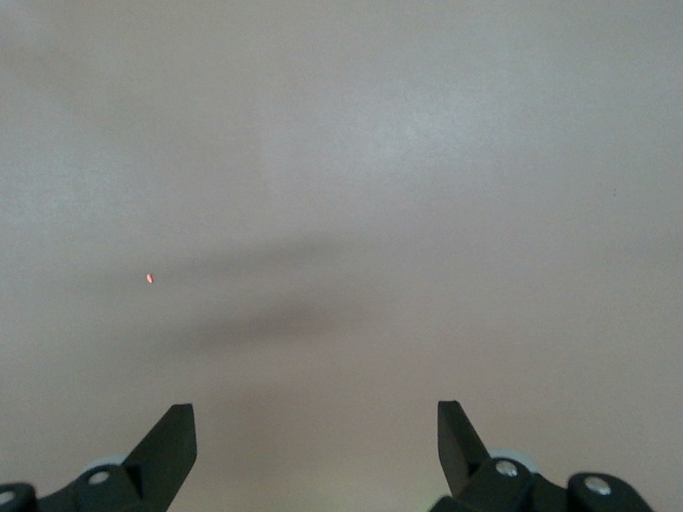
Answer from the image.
How far is it from the spot at pixel 467,21 over to the spot at pixel 624,475? Measure in cm. Leave out the unit.
Answer: 71.5
How far is it from the spot at pixel 438,61 over to the spot at pixel 89,446? Measure in cm. Leave out the unit.
Answer: 77.4
How far is it from the spot at pixel 26,372 over to the spot at pixel 336,53? Measure in cm. Leave out the unit.
Answer: 65.6
Depth of the spot at pixel 147,291 from the viewer? Measure in cm. Leave out the unit.
Answer: 60.0
